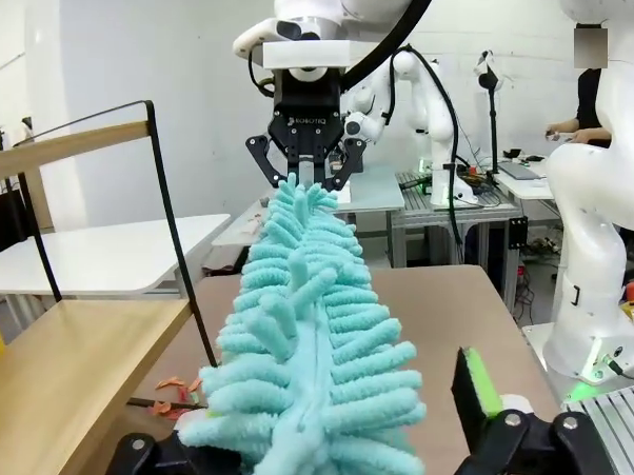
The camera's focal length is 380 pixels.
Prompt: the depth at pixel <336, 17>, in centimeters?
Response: 36.0

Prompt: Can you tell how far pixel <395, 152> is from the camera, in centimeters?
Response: 254.4

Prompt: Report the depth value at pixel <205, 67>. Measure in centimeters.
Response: 290.0

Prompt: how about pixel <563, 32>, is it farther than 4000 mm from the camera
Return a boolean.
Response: false

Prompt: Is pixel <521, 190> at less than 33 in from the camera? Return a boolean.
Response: false

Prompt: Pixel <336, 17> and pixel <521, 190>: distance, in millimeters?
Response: 1464

